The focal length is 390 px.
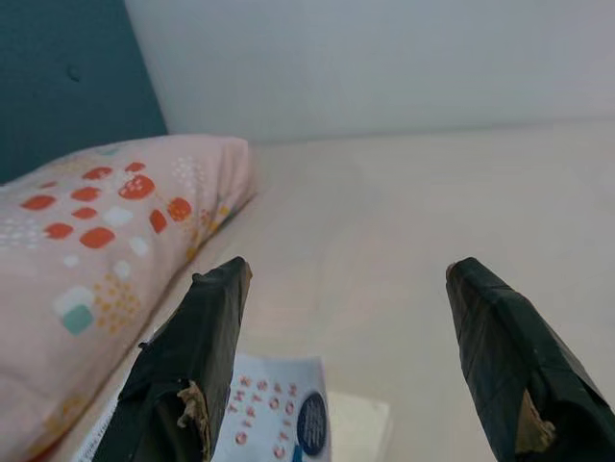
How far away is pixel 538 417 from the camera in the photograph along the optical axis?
63 mm

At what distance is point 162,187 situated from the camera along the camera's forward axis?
18.57 inches

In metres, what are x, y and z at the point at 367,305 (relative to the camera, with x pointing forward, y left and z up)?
(0.368, -0.058, -0.075)

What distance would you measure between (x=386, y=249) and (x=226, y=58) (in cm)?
63.0

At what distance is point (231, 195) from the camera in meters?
0.57

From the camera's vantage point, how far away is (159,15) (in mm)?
854

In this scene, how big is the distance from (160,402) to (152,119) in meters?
0.97

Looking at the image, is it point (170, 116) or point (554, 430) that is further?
point (170, 116)

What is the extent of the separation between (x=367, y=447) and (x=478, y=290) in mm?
195

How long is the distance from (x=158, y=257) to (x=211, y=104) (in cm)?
59.2

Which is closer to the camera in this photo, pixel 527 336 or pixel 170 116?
pixel 527 336

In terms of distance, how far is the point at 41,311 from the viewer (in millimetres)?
302

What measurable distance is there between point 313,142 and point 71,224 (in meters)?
0.57

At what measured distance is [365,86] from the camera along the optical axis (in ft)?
2.65

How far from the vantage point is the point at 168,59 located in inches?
35.23

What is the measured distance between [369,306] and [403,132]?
21.85 inches

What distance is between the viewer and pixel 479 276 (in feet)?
0.29

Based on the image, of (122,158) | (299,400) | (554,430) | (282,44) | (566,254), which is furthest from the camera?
(282,44)

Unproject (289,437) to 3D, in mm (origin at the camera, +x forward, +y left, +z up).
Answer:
(232, 10, -126)

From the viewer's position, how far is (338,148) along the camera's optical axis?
2.623 feet

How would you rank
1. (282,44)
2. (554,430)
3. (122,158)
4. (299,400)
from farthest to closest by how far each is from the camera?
(282,44) > (122,158) > (299,400) > (554,430)

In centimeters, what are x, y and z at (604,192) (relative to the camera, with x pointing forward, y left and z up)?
(47.2, -36.4, 4.2)

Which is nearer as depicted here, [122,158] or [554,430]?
[554,430]
